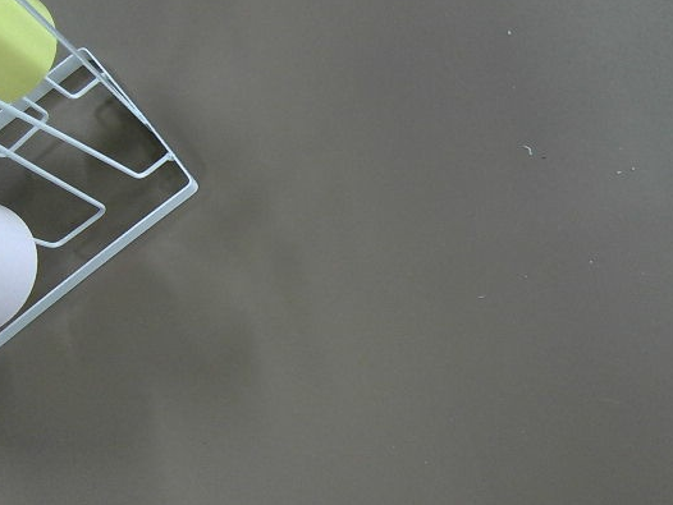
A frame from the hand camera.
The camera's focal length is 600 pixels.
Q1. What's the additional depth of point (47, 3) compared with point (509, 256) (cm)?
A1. 6.5 cm

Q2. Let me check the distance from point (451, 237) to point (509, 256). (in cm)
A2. 4.0 cm

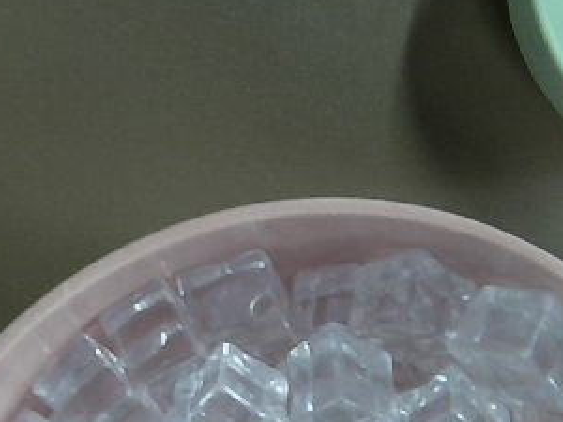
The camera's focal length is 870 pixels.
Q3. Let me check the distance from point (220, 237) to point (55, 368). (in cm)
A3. 5.8 cm

